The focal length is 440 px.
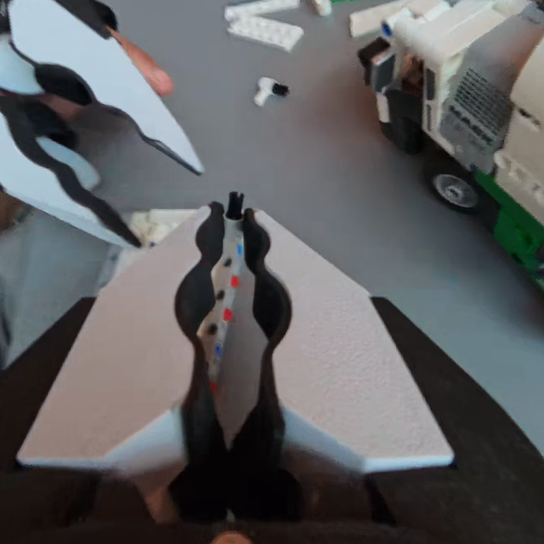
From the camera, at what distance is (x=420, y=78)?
165 mm

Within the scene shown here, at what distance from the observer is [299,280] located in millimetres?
102

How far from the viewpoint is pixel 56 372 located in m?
0.075

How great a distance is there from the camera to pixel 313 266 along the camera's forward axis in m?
0.106

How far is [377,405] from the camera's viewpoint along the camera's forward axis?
74 millimetres

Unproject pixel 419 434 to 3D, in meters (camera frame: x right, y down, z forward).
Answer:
(0.022, 0.025, 0.070)

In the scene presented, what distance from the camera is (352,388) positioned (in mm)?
77

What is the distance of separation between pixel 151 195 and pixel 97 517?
204mm

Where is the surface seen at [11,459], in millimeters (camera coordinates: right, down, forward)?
(-38, 27, 62)

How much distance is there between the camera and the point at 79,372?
0.248 feet

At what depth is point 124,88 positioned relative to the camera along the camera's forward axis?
0.177 metres

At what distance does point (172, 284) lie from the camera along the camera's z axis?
97 millimetres

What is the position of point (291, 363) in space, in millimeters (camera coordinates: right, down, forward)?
(3, 17, 81)
